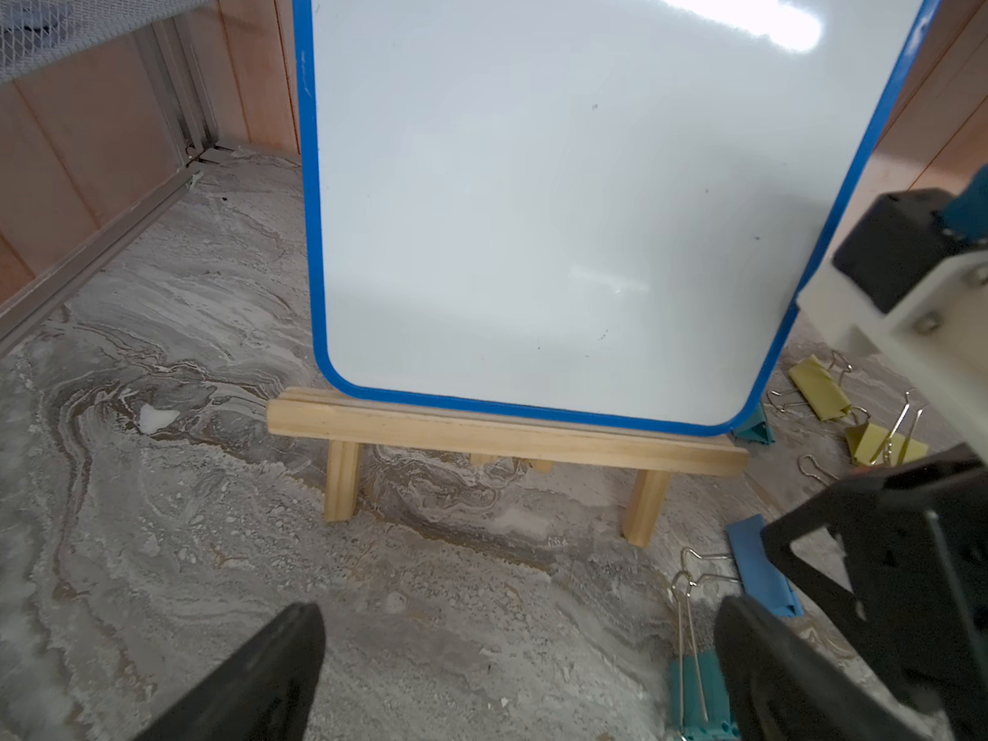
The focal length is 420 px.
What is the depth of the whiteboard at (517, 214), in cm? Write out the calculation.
True span ~ 20.8 cm
Edges: (307, 214), (839, 214)
Span in the image = 839 - 307 = 532 px
Depth = focal length * true span / span in the image = 420 * 20.8 / 532 = 16.4 cm
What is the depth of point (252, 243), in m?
0.351
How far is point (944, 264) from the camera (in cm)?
11.2
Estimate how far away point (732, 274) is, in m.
0.180
